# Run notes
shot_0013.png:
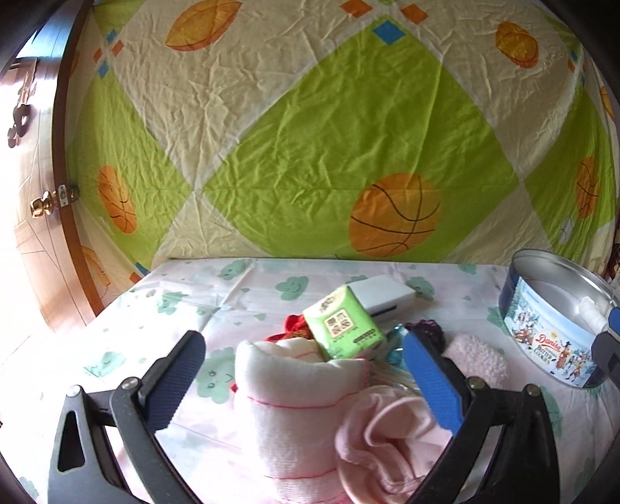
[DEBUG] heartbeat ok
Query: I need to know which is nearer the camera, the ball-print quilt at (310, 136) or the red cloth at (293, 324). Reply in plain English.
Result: The red cloth is closer.
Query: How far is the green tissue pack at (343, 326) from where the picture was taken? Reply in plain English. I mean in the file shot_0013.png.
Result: Looks like 188 millimetres.
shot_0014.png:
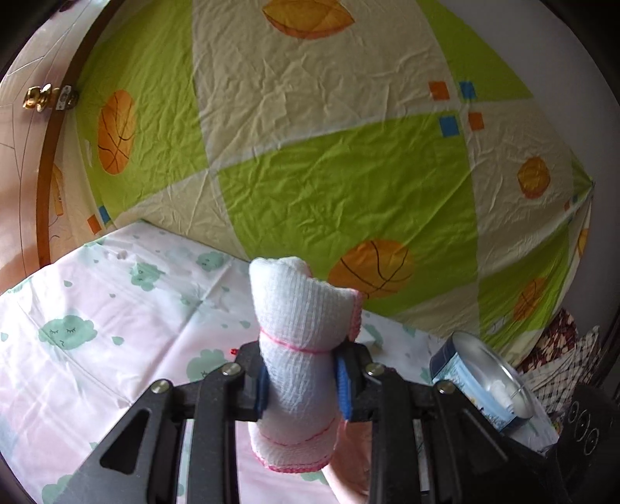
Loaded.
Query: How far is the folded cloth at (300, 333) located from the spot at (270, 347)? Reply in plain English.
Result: 13 millimetres or so.
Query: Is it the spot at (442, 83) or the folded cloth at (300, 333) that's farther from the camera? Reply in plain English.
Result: It would be the spot at (442, 83).
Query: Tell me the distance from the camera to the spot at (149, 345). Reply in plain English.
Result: The depth is 185 millimetres.
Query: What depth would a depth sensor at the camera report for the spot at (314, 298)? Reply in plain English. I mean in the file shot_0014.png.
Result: That's 83 millimetres.
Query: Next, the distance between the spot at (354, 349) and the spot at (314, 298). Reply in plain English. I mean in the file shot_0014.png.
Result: That's roughly 29 millimetres.
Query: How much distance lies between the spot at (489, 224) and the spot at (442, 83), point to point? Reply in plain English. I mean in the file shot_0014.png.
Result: Close to 283 millimetres.
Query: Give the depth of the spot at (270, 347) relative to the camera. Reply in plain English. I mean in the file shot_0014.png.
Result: Estimated at 83 millimetres.
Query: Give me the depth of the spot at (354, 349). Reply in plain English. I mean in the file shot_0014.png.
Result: That's 91 millimetres.
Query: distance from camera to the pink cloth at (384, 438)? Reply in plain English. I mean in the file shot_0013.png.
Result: Somewhere near 107 millimetres.
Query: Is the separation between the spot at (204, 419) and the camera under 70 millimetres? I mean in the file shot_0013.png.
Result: no
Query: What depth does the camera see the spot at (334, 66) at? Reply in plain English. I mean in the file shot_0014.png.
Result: The depth is 260 millimetres.
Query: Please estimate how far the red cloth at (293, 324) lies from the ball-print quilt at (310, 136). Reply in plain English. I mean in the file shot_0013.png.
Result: I'd say 244 millimetres.
